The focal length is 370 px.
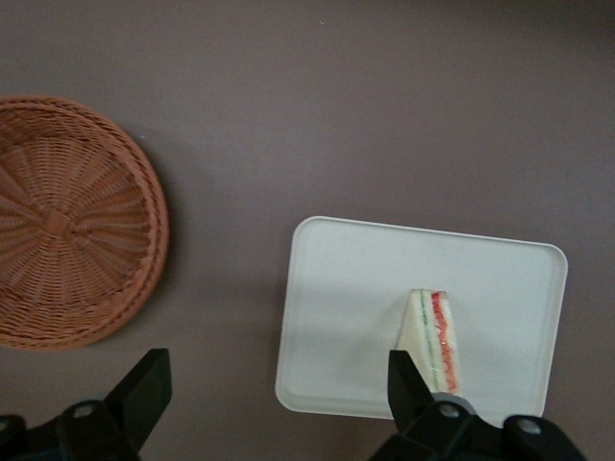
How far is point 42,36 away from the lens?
458 millimetres

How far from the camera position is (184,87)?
1.542 feet

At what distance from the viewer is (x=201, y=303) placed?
49.1cm

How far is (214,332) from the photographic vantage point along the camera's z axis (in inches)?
19.47

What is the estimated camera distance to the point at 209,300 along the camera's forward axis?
49.1 centimetres

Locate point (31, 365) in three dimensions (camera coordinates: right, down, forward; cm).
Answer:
(-36.5, 17.0, 48.6)

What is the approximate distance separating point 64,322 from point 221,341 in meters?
0.19

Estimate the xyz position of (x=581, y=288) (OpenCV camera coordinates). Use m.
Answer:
(0.377, 0.074, 0.514)

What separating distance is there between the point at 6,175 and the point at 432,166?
1.756 feet

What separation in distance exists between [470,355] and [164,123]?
1.680ft

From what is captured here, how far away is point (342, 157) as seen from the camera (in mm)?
486

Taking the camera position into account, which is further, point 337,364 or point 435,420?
point 337,364

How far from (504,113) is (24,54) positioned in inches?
24.18

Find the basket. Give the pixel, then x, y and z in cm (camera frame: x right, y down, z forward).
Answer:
[66, 221], at (-30.1, -1.7, 45.8)

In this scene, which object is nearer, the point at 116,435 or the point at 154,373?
the point at 116,435

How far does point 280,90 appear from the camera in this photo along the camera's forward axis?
1.561 ft

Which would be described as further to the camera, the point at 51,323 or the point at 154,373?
the point at 51,323

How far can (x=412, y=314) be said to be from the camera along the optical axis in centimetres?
48.0
